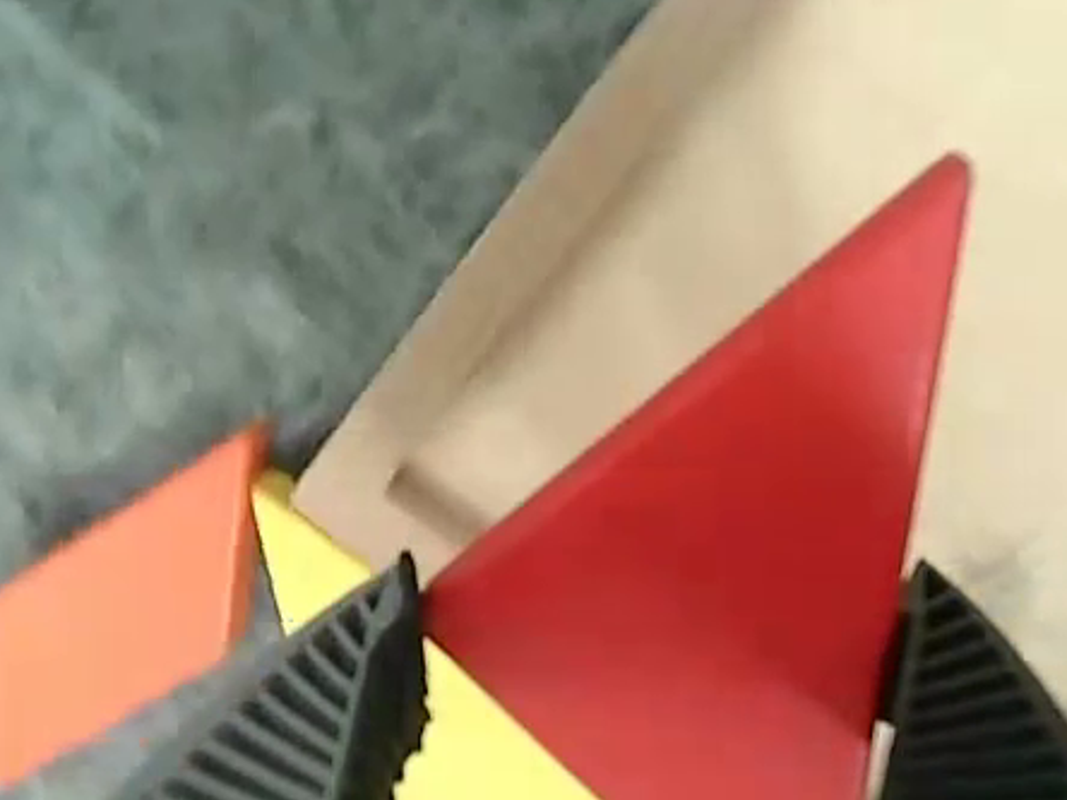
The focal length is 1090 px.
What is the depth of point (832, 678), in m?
0.11
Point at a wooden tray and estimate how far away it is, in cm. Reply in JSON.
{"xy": [517, 229], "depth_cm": 13.1}
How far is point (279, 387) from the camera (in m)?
0.14
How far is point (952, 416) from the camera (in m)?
0.14
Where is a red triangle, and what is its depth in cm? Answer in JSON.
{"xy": [743, 517], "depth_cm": 10.2}
